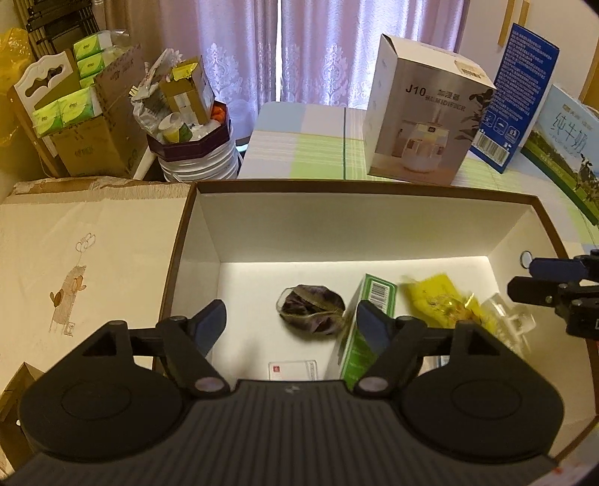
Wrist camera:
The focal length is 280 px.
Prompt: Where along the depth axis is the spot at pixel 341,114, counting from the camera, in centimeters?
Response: 46.7 centimeters

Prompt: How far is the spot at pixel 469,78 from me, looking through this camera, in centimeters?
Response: 22.7 centimeters

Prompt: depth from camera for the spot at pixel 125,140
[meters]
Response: 0.754 meters

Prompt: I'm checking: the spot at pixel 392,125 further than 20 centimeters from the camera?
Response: yes

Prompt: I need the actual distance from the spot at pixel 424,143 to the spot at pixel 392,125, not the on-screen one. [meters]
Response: 0.050 meters

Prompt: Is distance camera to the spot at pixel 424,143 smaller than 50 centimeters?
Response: yes

